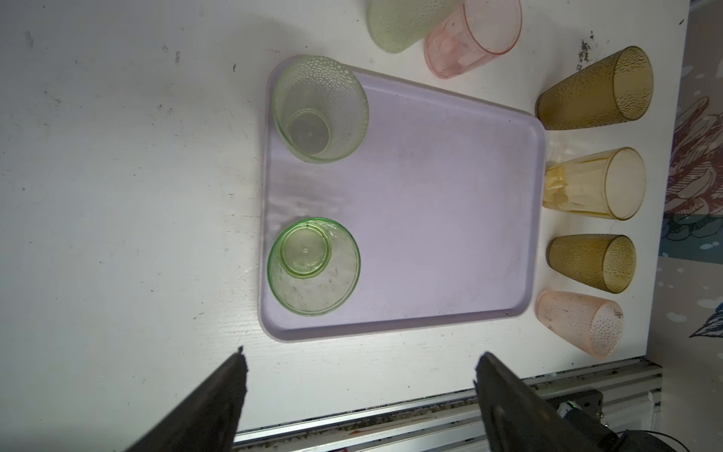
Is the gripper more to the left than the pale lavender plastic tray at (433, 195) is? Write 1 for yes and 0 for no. 1
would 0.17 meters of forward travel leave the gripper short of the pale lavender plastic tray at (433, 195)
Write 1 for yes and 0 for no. 1
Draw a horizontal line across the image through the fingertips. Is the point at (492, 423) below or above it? In the image, the point at (492, 423) is below the fingertips.
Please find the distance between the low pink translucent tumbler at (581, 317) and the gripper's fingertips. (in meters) My estimate: 0.379 meters.
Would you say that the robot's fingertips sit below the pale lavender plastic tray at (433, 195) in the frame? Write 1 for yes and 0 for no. 1.
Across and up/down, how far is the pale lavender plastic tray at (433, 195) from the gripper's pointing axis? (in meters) Go 0.096 meters to the right and 0.030 meters down.
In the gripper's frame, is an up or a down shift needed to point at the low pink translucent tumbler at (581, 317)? Move the gripper down.
